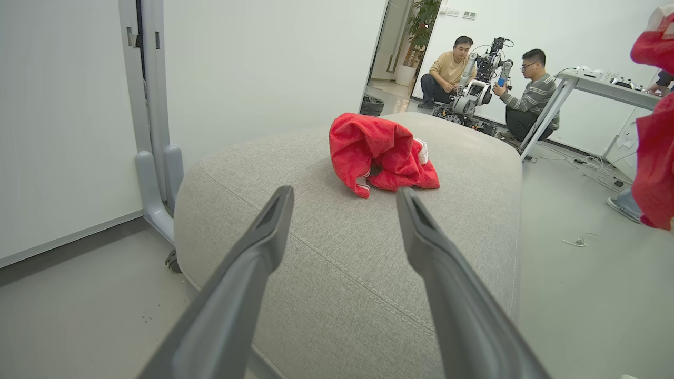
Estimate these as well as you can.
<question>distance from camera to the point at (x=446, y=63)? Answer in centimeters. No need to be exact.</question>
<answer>305 cm.</answer>
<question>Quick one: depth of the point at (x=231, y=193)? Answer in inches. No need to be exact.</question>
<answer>I'd estimate 15 in.</answer>
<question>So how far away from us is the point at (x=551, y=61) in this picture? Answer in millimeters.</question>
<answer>Roughly 2934 mm from the viewpoint.</answer>
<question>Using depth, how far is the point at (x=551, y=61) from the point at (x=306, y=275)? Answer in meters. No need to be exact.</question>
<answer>Just about 3.96 m.</answer>
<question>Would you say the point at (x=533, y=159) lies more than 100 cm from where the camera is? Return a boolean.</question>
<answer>true</answer>
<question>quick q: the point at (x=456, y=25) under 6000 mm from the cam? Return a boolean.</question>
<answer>true</answer>
